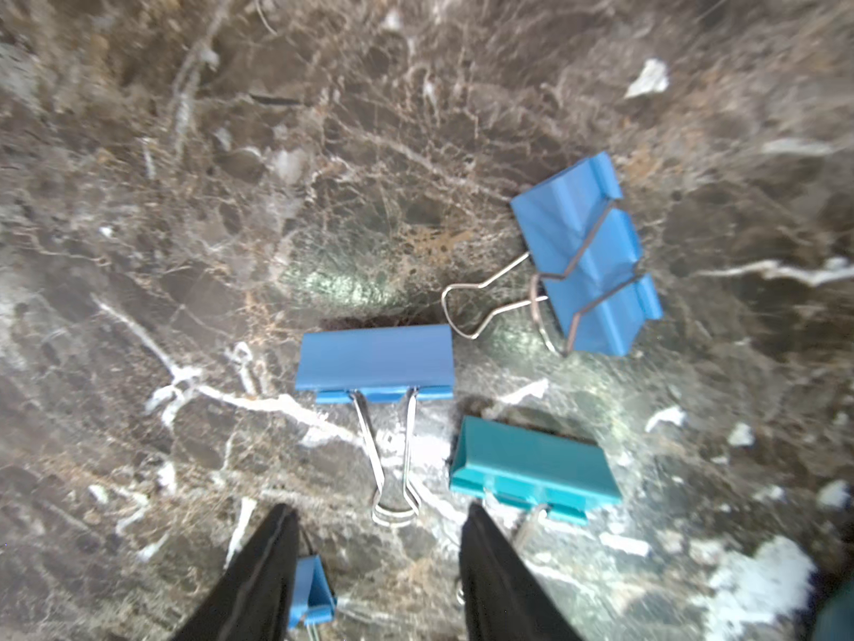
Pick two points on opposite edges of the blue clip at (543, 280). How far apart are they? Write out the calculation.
Actual span ≈ 5.0 cm
Endpoints: (514, 198), (569, 353)
Span in the image = √((569 − 514)² + (353 − 198)²) = 164 px
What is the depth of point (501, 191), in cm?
11.5
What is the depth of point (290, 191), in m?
0.124
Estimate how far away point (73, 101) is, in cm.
12.7
